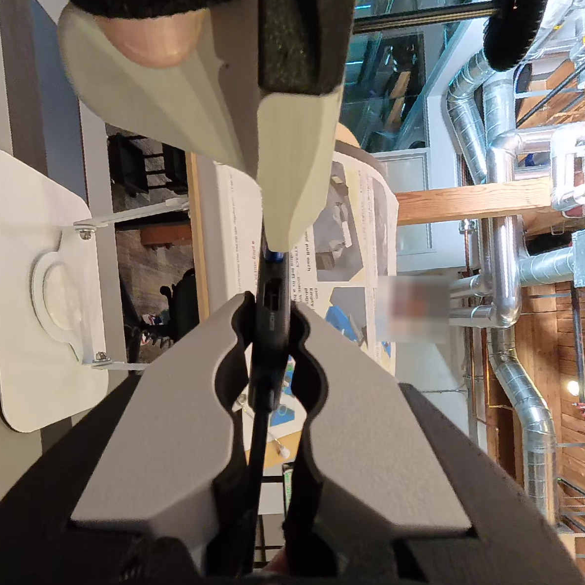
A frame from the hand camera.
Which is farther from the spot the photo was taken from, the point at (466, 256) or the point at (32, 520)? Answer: The point at (466, 256).
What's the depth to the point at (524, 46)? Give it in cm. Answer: ~159.3 cm.
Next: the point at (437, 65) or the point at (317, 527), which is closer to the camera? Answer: The point at (317, 527).
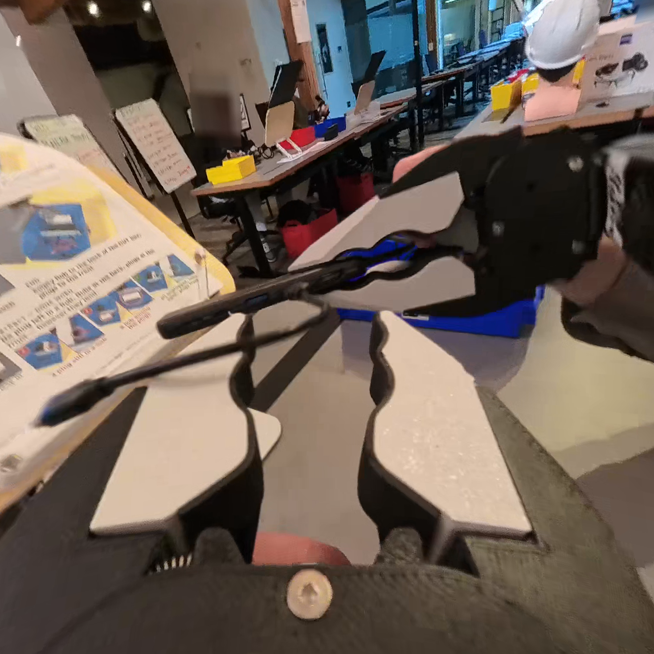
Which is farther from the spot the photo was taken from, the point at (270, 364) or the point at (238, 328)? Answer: The point at (270, 364).
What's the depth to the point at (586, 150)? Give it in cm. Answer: ~17.8 cm.
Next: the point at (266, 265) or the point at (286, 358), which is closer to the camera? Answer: The point at (286, 358).
